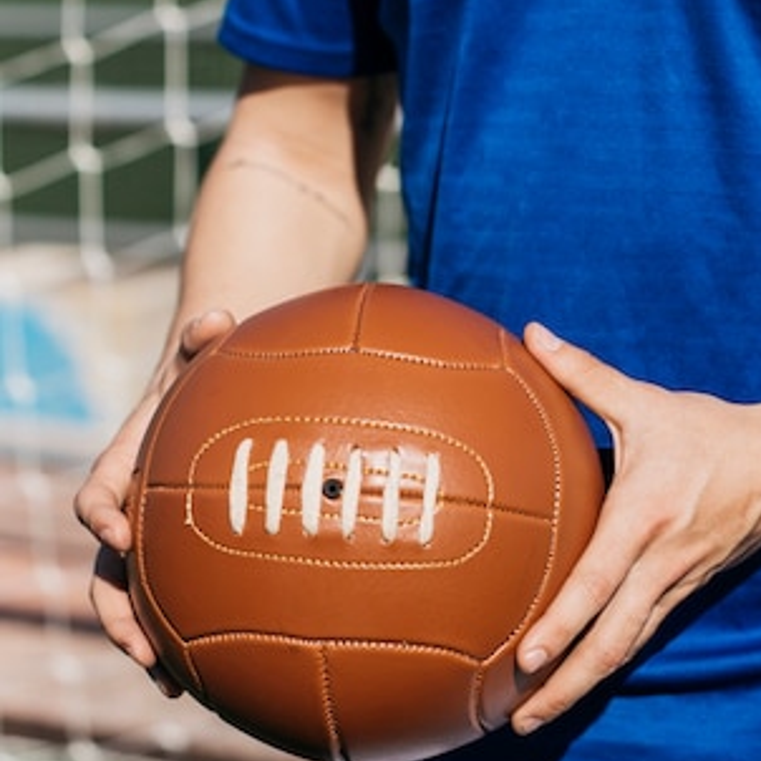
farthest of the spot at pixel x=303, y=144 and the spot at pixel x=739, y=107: the spot at pixel x=303, y=144
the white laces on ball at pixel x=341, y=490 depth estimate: 1.38 metres
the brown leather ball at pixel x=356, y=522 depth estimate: 1.38 metres
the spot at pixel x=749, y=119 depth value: 1.44 metres
